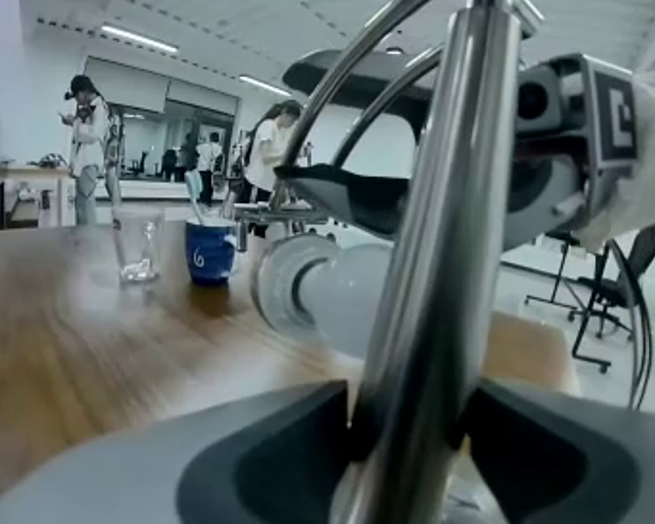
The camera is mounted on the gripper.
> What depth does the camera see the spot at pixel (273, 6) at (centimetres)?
Around 254.2 centimetres.
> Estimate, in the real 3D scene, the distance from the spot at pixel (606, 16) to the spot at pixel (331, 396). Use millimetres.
About 3181 millimetres apart.
